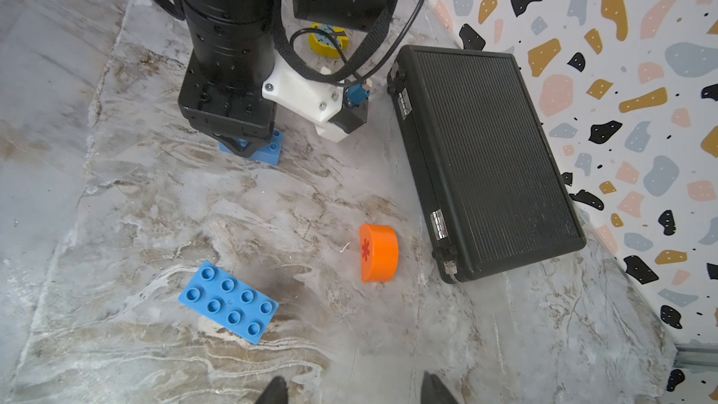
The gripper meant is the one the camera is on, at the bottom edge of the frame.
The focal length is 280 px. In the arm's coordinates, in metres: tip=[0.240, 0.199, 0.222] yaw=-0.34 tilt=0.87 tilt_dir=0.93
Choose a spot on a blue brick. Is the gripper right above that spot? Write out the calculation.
Blue brick: at (214, 295)
Going straight down, the gripper lands at: (290, 358)
Offset right in the picture ≈ -0.067 m
Offset up in the picture ≈ 0.043 m
Picture right, in the arm's axes = (cos(yaw), sin(yaw)) = (cos(-0.34), sin(-0.34)) = (0.943, -0.333)
Picture up, in the arm's axes = (-sin(yaw), cos(yaw)) = (0.333, 0.943)
Move = offset right × picture right + offset up × picture up = -0.067 × (0.943, -0.333) + 0.043 × (0.333, 0.943) = (-0.049, 0.063) m
Target = tip + move = (0.240, 0.199) + (-0.049, 0.063) = (0.191, 0.262) m
Distance to move = √((-0.049)² + 0.063²) = 0.080 m
Lined up (within 0.02 m)? 0.080 ≥ 0.02, so no
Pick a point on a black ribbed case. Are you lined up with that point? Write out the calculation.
Black ribbed case: at (498, 209)
Going straight down, the gripper lands at: (290, 358)
Offset right in the picture ≈ 0.229 m
Offset up in the picture ≈ 0.156 m
Picture right, in the arm's axes = (cos(yaw), sin(yaw)) = (cos(-0.34), sin(-0.34)) = (0.943, -0.333)
Picture up, in the arm's axes = (-sin(yaw), cos(yaw)) = (0.333, 0.943)
Move = offset right × picture right + offset up × picture up = 0.229 × (0.943, -0.333) + 0.156 × (0.333, 0.943) = (0.268, 0.071) m
Target = tip + move = (0.240, 0.199) + (0.268, 0.071) = (0.508, 0.270) m
Distance to move = √(0.268² + 0.071²) = 0.277 m
Lined up (within 0.02 m)? 0.277 ≥ 0.02, so no
